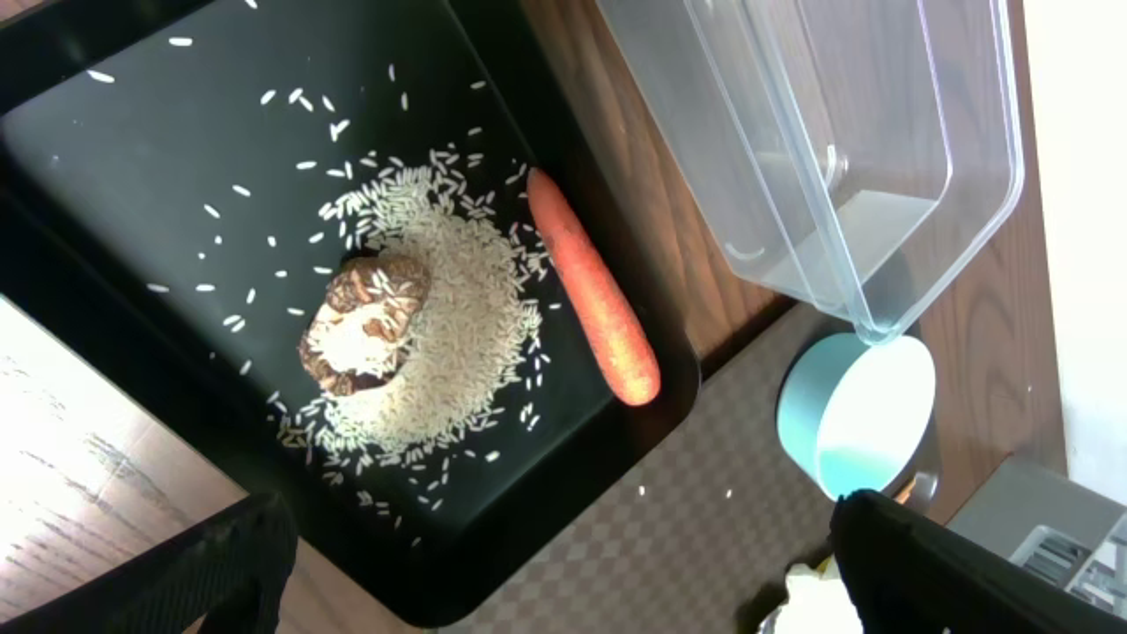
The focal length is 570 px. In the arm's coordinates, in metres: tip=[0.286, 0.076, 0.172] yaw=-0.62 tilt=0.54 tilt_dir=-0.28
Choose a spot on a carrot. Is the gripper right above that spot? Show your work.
Carrot: at (611, 328)
Going straight down, the gripper lands at: (371, 302)
Offset right in the picture ≈ 0.115 m
Offset up in the picture ≈ -0.026 m
Picture right, in the arm's axes = (cos(yaw), sin(yaw)) = (cos(-0.62), sin(-0.62)) = (0.814, -0.581)
Picture up, in the arm's axes = (-sin(yaw), cos(yaw)) = (0.581, 0.814)
Move = offset right · picture right + offset up · picture up = 0.115 · (0.814, -0.581) + (-0.026) · (0.581, 0.814) = (0.079, -0.088) m
New position = tip + move = (0.286, 0.076) + (0.079, -0.088) = (0.365, -0.012) m
Length of the move = √(0.079² + (-0.088)²) = 0.118 m
Lined up (within 0.02 m)? 0.118 ≥ 0.02, so no
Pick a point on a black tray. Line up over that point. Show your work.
Black tray: at (134, 148)
Going straight down, the gripper lands at: (371, 302)
Offset right in the picture ≈ -0.071 m
Offset up in the picture ≈ 0.058 m
Picture right, in the arm's axes = (cos(yaw), sin(yaw)) = (cos(-0.62), sin(-0.62)) = (0.814, -0.581)
Picture up, in the arm's axes = (-sin(yaw), cos(yaw)) = (0.581, 0.814)
Move = offset right · picture right + offset up · picture up = -0.071 · (0.814, -0.581) + 0.058 · (0.581, 0.814) = (-0.024, 0.088) m
New position = tip + move = (0.286, 0.076) + (-0.024, 0.088) = (0.262, 0.164) m
Length of the move = √((-0.024)² + 0.088²) = 0.091 m
Lined up before the move (within 0.02 m)? 0.091 ≥ 0.02, so no
